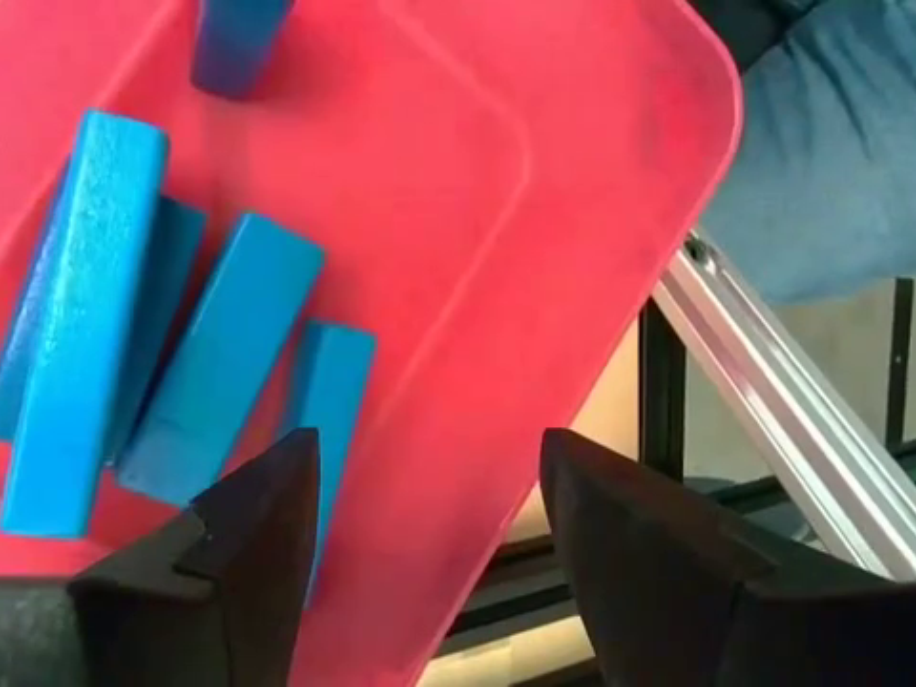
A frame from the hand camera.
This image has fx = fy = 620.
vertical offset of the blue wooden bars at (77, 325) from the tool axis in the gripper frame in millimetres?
up by 24
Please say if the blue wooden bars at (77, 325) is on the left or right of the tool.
left
